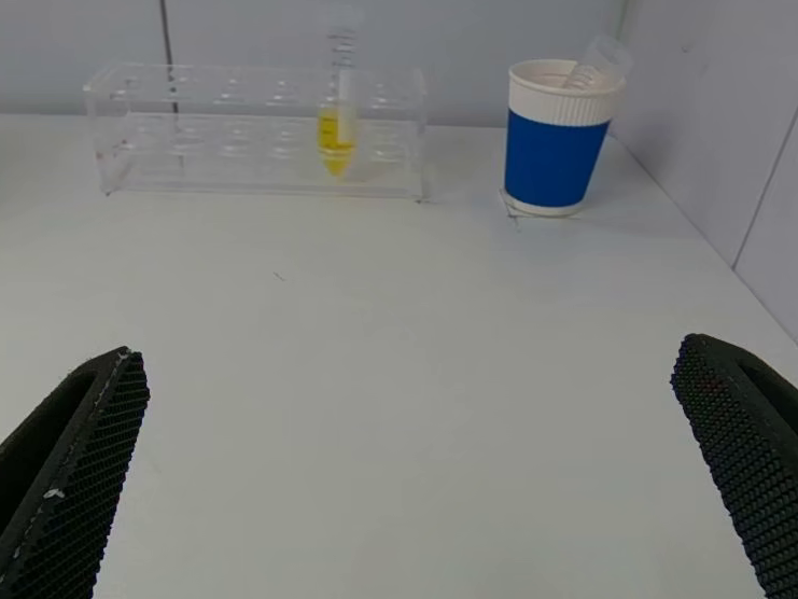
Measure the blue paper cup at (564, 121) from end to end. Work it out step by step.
Actual size ≈ 11.1 cm
Edge pixels: (560, 215), (567, 60)
Apparent size = √((567 - 560)² + (215 - 60)²) = 155 px
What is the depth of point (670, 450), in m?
0.317
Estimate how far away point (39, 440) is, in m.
0.100
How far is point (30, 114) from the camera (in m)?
0.667
